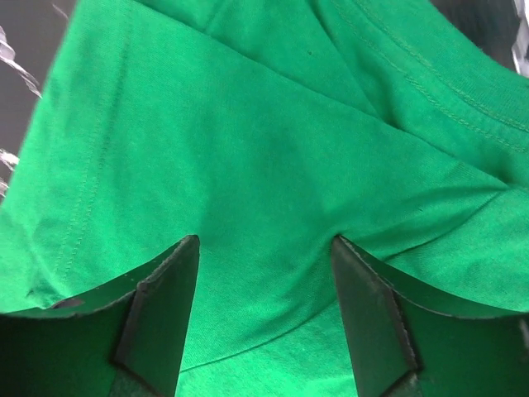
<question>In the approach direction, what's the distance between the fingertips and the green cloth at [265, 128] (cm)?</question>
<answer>Roughly 3.8 cm ahead of the tips.</answer>
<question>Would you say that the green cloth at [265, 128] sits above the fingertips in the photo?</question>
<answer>Yes.</answer>
